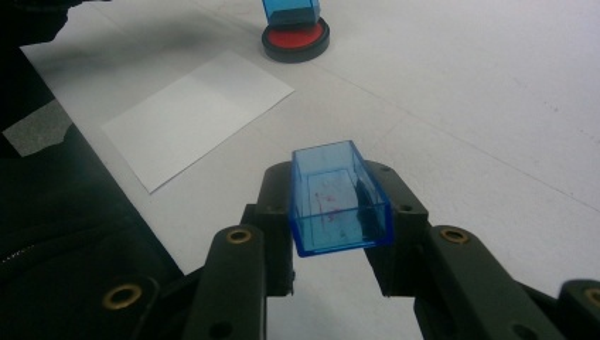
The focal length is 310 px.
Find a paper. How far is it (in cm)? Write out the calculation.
Pixel: (181, 122)
Opposite edges: (126, 159), (257, 67)
Size in the image = sqrt((257 - 126)**2 + (159 - 67)**2) = 160 px
Physical size ~ 14.5 cm
Depth = focal length * physical size / size in the image = 310 * 14.5 / 160 = 28.1 cm
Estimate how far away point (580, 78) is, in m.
0.245
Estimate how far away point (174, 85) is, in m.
0.300
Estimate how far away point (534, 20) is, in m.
0.296
